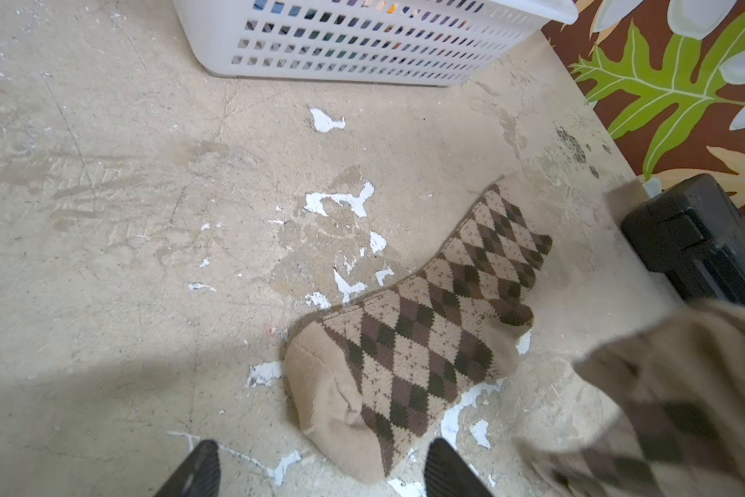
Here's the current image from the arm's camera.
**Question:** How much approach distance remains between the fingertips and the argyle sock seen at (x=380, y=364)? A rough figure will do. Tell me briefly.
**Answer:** The argyle sock seen at (x=380, y=364) is 9 cm ahead.

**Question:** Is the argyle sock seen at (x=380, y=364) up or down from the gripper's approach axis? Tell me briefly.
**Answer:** Move down.

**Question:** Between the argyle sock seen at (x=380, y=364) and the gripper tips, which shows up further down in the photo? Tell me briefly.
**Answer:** The gripper tips are further down in the photo.

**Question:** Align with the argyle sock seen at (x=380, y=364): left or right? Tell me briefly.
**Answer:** Confirmed: right.

